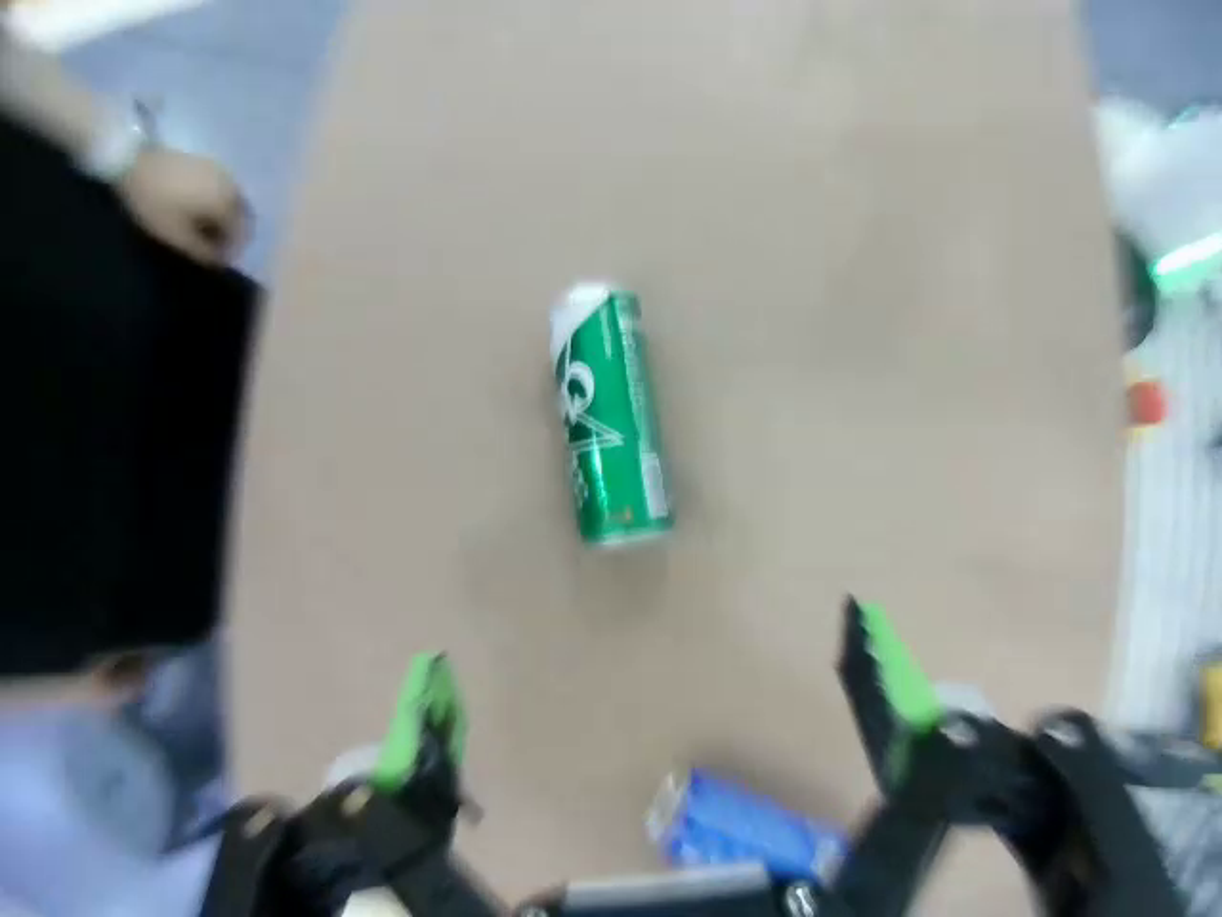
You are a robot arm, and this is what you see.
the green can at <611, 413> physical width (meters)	0.050
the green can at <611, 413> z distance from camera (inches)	13.6
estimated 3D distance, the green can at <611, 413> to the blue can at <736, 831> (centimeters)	23.4
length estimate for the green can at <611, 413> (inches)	5.3
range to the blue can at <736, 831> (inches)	13.2
